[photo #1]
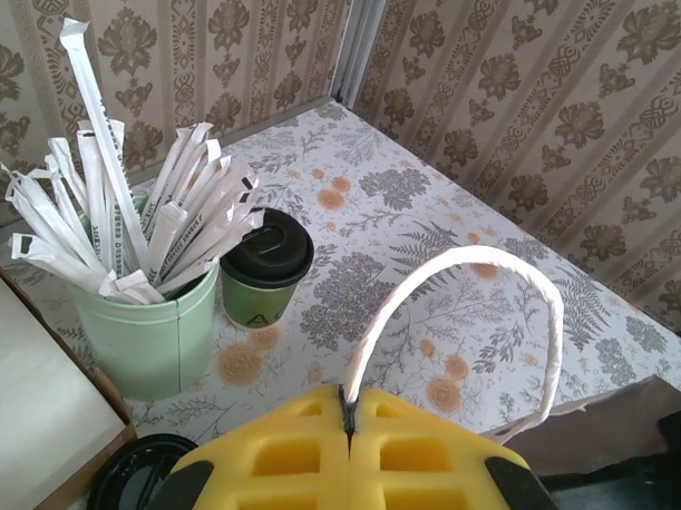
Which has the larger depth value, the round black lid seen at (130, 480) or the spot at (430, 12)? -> The spot at (430, 12).
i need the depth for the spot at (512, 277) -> 618mm.
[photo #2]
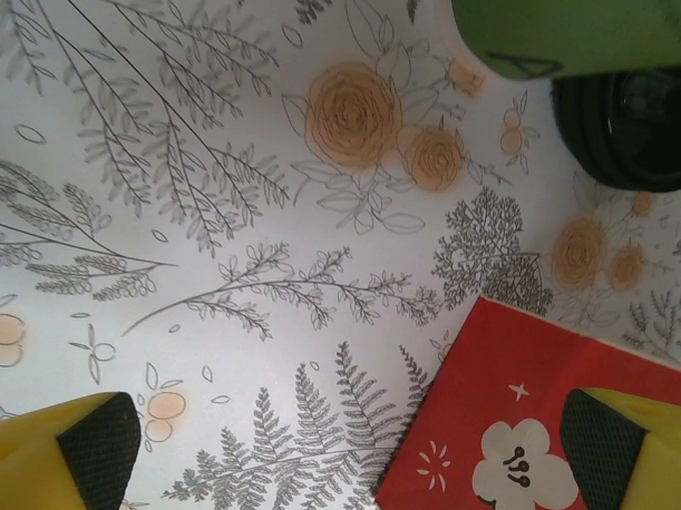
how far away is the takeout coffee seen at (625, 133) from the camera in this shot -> 196mm.
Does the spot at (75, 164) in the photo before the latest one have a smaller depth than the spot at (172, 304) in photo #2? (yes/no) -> No.
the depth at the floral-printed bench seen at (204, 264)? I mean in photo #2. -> 156mm.
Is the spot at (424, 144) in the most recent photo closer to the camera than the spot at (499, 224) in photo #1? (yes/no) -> Yes.
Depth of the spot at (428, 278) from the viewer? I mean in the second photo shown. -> 196mm.
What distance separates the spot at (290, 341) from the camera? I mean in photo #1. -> 466mm.
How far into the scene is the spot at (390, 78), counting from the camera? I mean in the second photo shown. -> 171mm.
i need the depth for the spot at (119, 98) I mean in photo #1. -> 501mm.
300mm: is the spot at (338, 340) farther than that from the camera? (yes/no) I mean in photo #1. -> Yes.
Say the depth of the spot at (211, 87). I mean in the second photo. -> 147mm.
